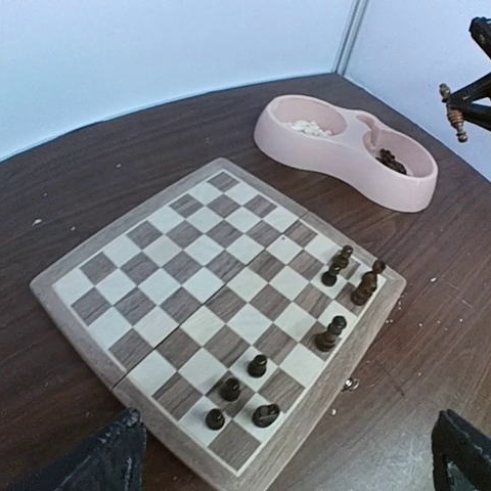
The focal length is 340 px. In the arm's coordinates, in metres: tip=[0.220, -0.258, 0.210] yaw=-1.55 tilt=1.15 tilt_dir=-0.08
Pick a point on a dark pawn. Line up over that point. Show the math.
Dark pawn: pixel (264, 414)
Where the gripper would land: (241, 474)
Error right in the image ≈ 0.015 m
Error up in the image ≈ 0.048 m
Image right, in the arm's axes = (cos(yaw), sin(yaw)) = (cos(-1.55), sin(-1.55)) = (0.021, -1.000)
Image up, in the arm's axes = (-sin(yaw), cos(yaw)) = (1.000, 0.021)
Move = error right × image right + error up × image up = 0.015 × (0.021, -1.000) + 0.048 × (1.000, 0.021) = (0.048, -0.014) m
Target = tip + move = (0.220, -0.258) + (0.048, -0.014) = (0.268, -0.272) m
Distance to move = √(0.048² + (-0.014)²) = 0.050 m
Lined up already (within 0.02 m)? 0.050 ≥ 0.02, so no
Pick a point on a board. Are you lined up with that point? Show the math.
Board: pixel (201, 281)
Where the gripper would land: (241, 474)
Error right in the image ≈ -0.052 m
Error up in the image ≈ 0.168 m
Image right, in the arm's axes = (cos(yaw), sin(yaw)) = (cos(-1.55), sin(-1.55)) = (0.021, -1.000)
Image up, in the arm's axes = (-sin(yaw), cos(yaw)) = (1.000, 0.021)
Move = error right × image right + error up × image up = -0.052 × (0.021, -1.000) + 0.168 × (1.000, 0.021) = (0.167, 0.056) m
Target = tip + move = (0.220, -0.258) + (0.167, 0.056) = (0.387, -0.202) m
Distance to move = √(0.167² + 0.056²) = 0.176 m
Lined up (within 0.02 m)? 0.176 ≥ 0.02, so no
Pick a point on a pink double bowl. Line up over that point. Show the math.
Pink double bowl: pixel (344, 155)
Where the gripper would land: (241, 474)
Error right in the image ≈ 0.111 m
Error up in the image ≈ 0.404 m
Image right, in the arm's axes = (cos(yaw), sin(yaw)) = (cos(-1.55), sin(-1.55)) = (0.021, -1.000)
Image up, in the arm's axes = (-sin(yaw), cos(yaw)) = (1.000, 0.021)
Move = error right × image right + error up × image up = 0.111 × (0.021, -1.000) + 0.404 × (1.000, 0.021) = (0.406, -0.103) m
Target = tip + move = (0.220, -0.258) + (0.406, -0.103) = (0.626, -0.361) m
Distance to move = √(0.406² + (-0.103)²) = 0.419 m
Lined up already (within 0.02 m)? 0.419 ≥ 0.02, so no
